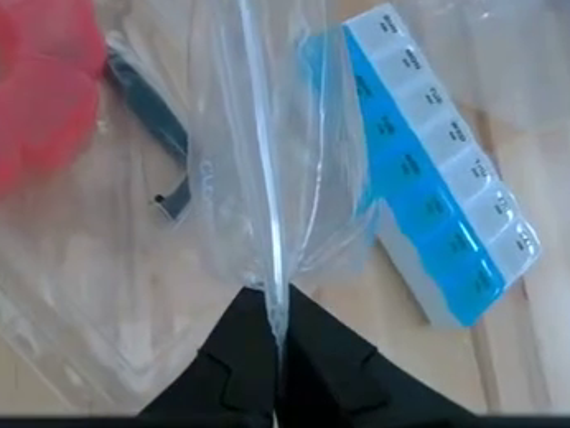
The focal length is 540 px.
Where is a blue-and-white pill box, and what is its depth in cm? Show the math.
Location: (455, 232)
Opposite edges: (351, 65), (497, 299)
Span in the image = √((497 - 351)² + (299 - 65)²) = 276 px
Real span ≈ 16.2 cm
Depth = focal length · real span / span in the image = 540 · 16.2 / 276 = 31.7 cm
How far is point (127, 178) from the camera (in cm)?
27.7
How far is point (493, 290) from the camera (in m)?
0.312
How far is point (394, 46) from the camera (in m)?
0.328
